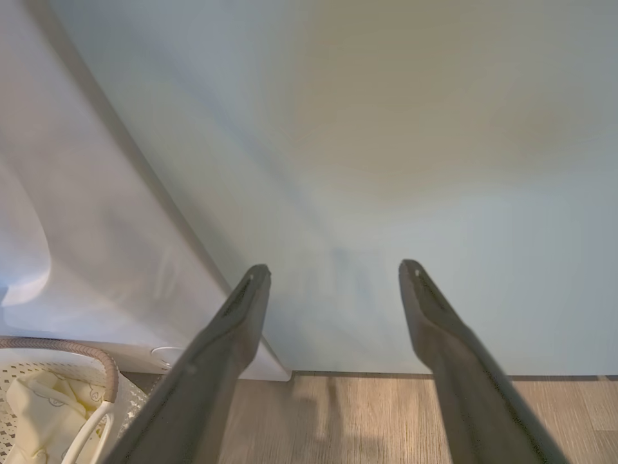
**Question:** Which of the point at (480, 136) and the point at (319, 288) is at the greater distance from the camera?
**Answer:** point at (319, 288)

**Question:** How much farther from the camera is the point at (291, 372) than the point at (205, 340), in metres? A rough figure will do.
**Answer:** 0.34

**Question:** Which one is less deep in the scene, the point at (340, 303) or the point at (468, 356)?
**Answer:** point at (468, 356)

**Question:** Along the viewing direction, how far away is the point at (0, 180), in metres? A rough figure will do.
**Answer:** 0.22

